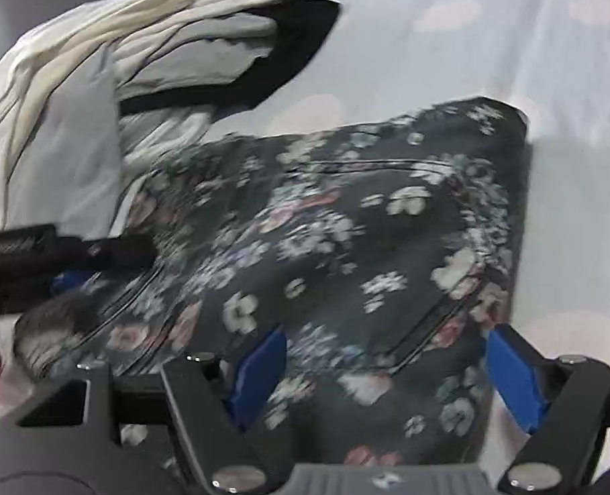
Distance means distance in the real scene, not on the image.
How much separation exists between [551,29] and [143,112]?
37.2cm

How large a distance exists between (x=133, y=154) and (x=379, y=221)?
0.940 feet

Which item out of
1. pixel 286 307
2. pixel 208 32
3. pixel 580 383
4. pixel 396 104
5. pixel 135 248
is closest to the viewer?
pixel 580 383

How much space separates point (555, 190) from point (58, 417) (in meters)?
0.244

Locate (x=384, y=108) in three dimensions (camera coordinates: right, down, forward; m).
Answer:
(0.059, -0.105, 0.362)

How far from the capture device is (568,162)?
24.6 centimetres

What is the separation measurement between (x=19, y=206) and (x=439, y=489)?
44.2 cm

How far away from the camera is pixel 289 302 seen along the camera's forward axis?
0.220 m

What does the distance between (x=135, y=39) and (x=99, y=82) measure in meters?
0.064

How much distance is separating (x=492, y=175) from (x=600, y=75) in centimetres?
14.8

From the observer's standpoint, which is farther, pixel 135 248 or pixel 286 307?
pixel 135 248

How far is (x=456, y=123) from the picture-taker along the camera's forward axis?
0.840ft

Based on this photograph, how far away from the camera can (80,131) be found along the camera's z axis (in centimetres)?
42.0

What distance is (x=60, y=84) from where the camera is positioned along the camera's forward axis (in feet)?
1.396

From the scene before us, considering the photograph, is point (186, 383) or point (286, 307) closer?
point (186, 383)

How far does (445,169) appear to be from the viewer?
23.0 centimetres

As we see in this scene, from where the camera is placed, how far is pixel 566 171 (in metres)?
0.243

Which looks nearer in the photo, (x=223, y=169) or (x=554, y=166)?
(x=554, y=166)

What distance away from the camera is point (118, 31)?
1.506 ft

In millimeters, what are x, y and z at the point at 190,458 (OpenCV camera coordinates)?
(-17, 31, 67)

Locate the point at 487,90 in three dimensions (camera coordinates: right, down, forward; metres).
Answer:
(0.129, -0.112, 0.326)

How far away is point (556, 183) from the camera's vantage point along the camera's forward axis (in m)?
0.240

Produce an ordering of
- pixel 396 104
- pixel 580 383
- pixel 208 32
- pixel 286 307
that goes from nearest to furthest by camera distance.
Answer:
pixel 580 383, pixel 286 307, pixel 396 104, pixel 208 32
